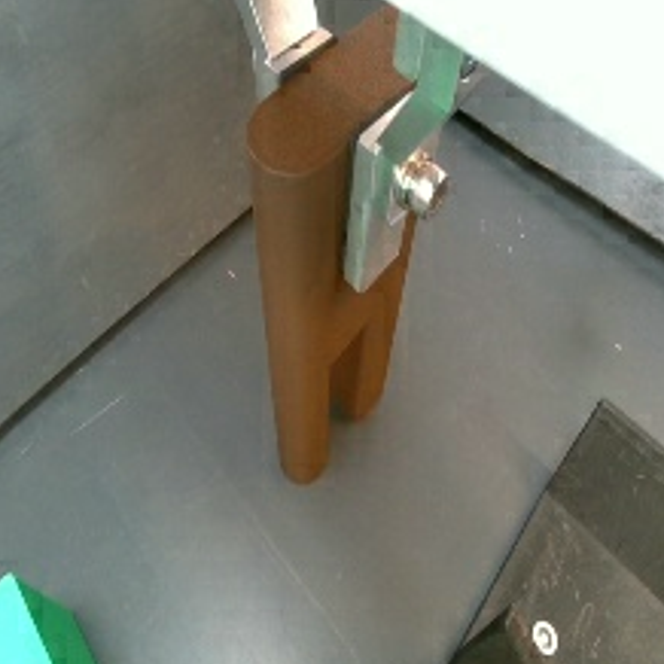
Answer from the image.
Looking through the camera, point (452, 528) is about 22.6 cm away.
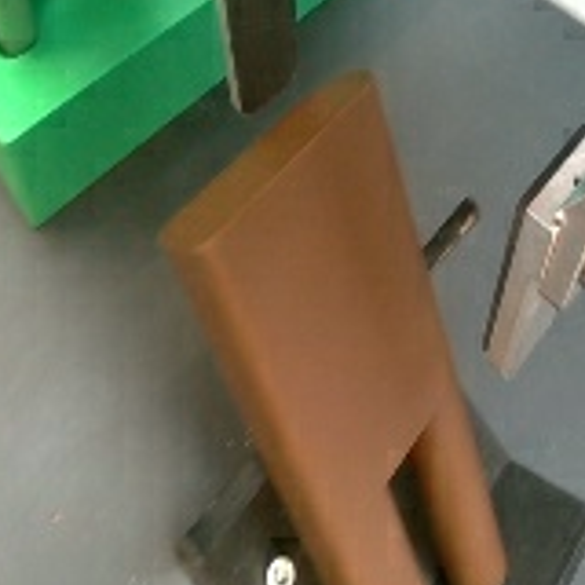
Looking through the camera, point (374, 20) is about 29.2 cm away.
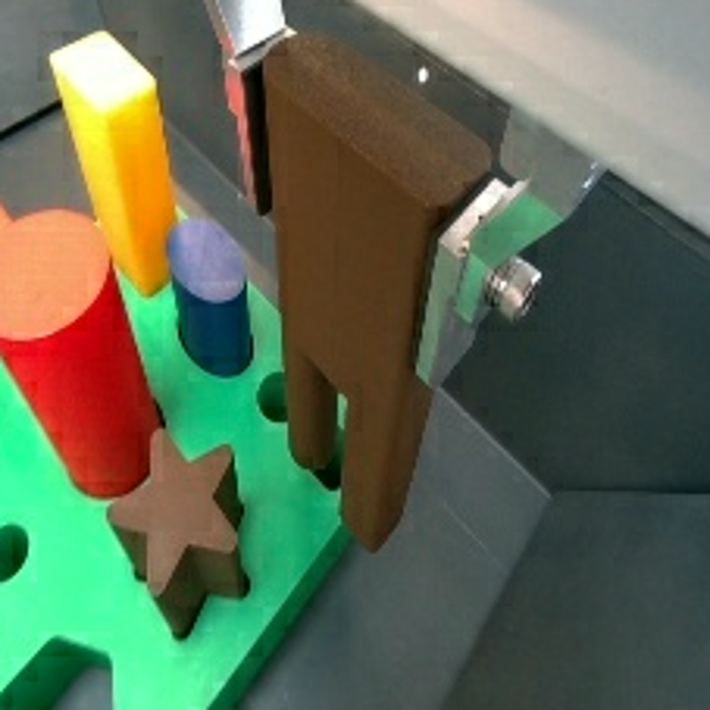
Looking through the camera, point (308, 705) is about 25.8 cm away.
